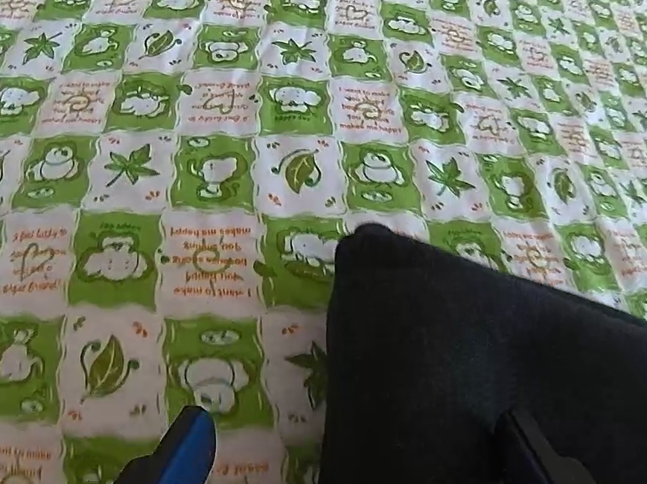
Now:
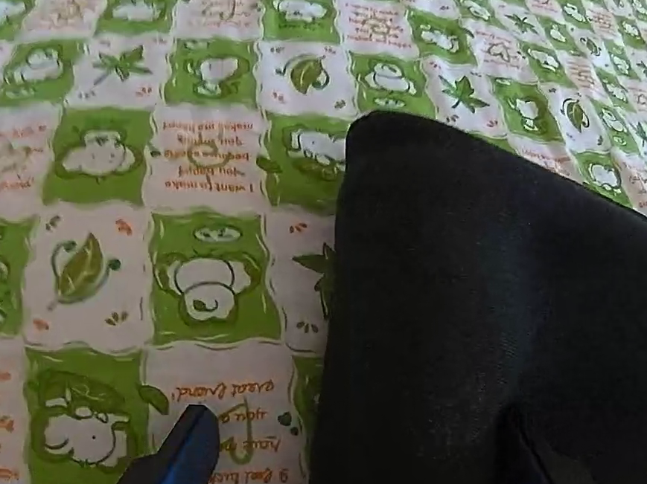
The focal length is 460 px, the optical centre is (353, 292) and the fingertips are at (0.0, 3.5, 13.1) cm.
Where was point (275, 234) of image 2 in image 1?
[269, 336]
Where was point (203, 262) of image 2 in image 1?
[208, 362]
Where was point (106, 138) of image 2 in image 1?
[121, 244]
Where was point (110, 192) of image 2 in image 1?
[127, 296]
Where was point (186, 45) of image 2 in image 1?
[189, 144]
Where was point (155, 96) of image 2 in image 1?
[162, 200]
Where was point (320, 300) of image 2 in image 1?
[308, 395]
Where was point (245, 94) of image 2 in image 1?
[243, 196]
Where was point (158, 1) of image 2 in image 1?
[162, 93]
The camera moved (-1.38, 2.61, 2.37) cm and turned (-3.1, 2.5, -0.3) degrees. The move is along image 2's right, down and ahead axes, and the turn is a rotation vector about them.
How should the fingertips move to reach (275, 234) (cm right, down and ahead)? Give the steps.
Match in image 1: (269, 336)
Lens distortion: small
Without the rotation = (269, 336) rotated by (3.1, -2.5, 0.3) degrees = (248, 311)
Disparity in y = 311 - 234 = 77 px
Pixels from centre = 311 - 292 = 19 px
Depth = (focal length · move down - pixels from centre · move ahead) / disparity = (460 · 2.61 - 19 · 2.37) / 77 = (1200.6 - 45.03) / 77 = 1155.57 / 77 = 15.0 cm
Right of the camera = (x - centre x) · depth / focal length = (275 - 353) · 15.0 / 460 = -2.5 cm
Down from the camera = (y - centre y) · depth / focal length = (234 - 292) · 15.0 / 460 = -1.9 cm
From the fingertips = (right, down, depth) - fingertips = (-2.5, -1.9, 15.0) - (0.0, 3.5, 13.1) = (-2.5, -5.4, 1.9) cm
Between the fingers? no
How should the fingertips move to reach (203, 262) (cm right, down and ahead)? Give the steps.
Match in image 1: (208, 362)
Lens distortion: small
Without the rotation = (208, 362) rotated by (3.1, -2.5, 0.3) degrees = (186, 337)
Disparity in y = 337 - 262 = 75 px
Pixels from centre = 337 - 292 = 45 px
Depth = (focal length · move down - pixels from centre · move ahead) / disparity = (460 · 2.61 - 45 · 2.37) / 75 = (1200.6 - 106.65) / 75 = 1093.95 / 75 = 14.6 cm
Right of the camera ≈ -4.9 cm
Down from the camera ≈ -1.0 cm
From the fingertips = (right, down, depth) - fingertips = (-4.9, -1.0, 14.6) - (0.0, 3.5, 13.1) = (-4.9, -4.5, 1.5) cm
Between the fingers? no
